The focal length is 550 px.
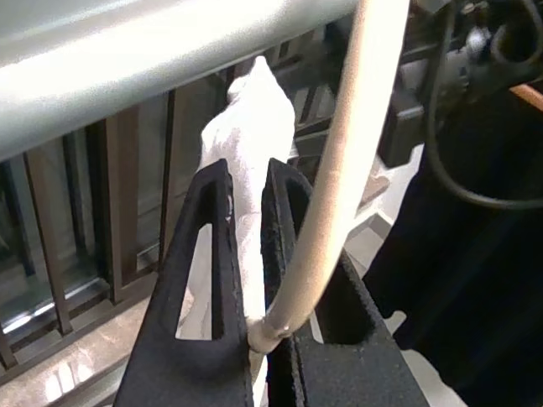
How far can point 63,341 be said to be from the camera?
3.563ft

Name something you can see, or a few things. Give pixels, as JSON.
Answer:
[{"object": "hanger", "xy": [348, 143]}, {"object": "dark garment", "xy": [540, 271]}]

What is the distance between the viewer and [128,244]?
3.495 ft

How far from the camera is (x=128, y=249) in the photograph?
3.544ft

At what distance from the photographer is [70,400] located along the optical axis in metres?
1.061

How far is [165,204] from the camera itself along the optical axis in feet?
3.523

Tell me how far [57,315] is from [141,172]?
33.8 centimetres

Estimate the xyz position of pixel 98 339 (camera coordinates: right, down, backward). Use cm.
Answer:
(-37.5, 29.4, -114.7)

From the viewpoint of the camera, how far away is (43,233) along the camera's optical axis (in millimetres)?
864

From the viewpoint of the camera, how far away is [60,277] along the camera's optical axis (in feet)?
3.251

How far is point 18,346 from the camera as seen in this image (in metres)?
1.032

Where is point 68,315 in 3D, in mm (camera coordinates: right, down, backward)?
(-406, 223, -1051)
